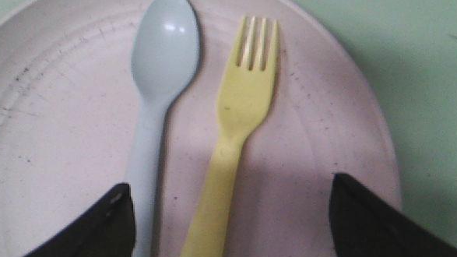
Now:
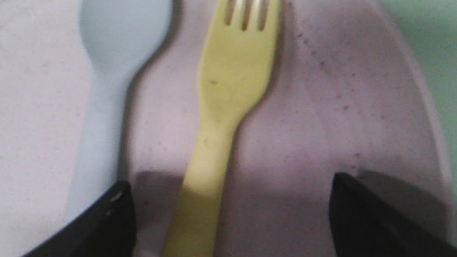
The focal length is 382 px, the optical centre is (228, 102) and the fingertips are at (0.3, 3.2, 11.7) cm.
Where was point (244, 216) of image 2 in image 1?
[249, 210]
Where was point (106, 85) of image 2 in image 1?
[151, 110]
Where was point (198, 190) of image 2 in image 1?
[214, 189]
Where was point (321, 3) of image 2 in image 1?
[307, 51]
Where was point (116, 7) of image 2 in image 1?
[158, 54]
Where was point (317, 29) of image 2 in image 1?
[304, 70]
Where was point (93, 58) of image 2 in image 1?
[142, 90]
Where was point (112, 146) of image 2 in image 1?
[154, 155]
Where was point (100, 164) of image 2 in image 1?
[145, 168]
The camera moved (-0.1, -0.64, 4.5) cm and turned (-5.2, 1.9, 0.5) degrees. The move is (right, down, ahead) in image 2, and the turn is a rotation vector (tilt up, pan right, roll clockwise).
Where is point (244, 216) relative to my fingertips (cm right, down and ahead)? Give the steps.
Match in image 1: (249, 210)
Lens distortion: small
Corrected for the turn = (249, 210) rotated by (5.2, -1.9, -0.5) degrees = (237, 173)
Parallax in y = 173 − 216 = -43 px
Pixels from centre = 173 − 102 = 71 px
Depth = (focal length × move down − pixels from centre × move ahead) ÷ parallax = (382 × (-0.64) − 71 × 4.5) ÷ (-43) = (-244.48 − 319.5) ÷ (-43) = -563.98 ÷ (-43) = 13.1 cm
Right of the camera = (x − centre x) × depth ÷ focal length = (244 − 228) × 13.1 ÷ 382 = 0.5 cm
Down from the camera = (y − centre y) × depth ÷ focal length = (216 − 102) × 13.1 ÷ 382 = 3.9 cm
From the fingertips = (right, down, depth) − fingertips = (0.5, 3.9, 13.1) − (0.3, 3.2, 11.7) = (0.2, 0.7, 1.4) cm
Would closing now pinch that exact spot? maybe
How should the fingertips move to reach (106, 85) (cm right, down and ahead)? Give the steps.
Match in image 1: (151, 110)
Lens distortion: small
Corrected for the turn = (151, 110) rotated by (5.2, -1.9, -0.5) degrees = (137, 76)
Parallax in x = 137 − 106 = 31 px
Pixels from centre = 137 − 228 = -91 px
Depth = (focal length × move right − pixels from centre × move ahead) ÷ parallax = (382 × (-0.1) − (-91) × 4.5) ÷ 31 = (-38.2 − (-409.5)) ÷ 31 = 371.3 ÷ 31 = 12.0 cm
Right of the camera = (x − centre x) × depth ÷ focal length = (106 − 228) × 12.0 ÷ 382 = -3.8 cm
Down from the camera = (y − centre y) × depth ÷ focal length = (85 − 102) × 12.0 ÷ 382 = -0.5 cm
From the fingertips = (right, down, depth) − fingertips = (-3.8, -0.5, 12.0) − (0.3, 3.2, 11.7) = (-4.1, -3.7, 0.3) cm
Would closing now pinch that exact spot? no
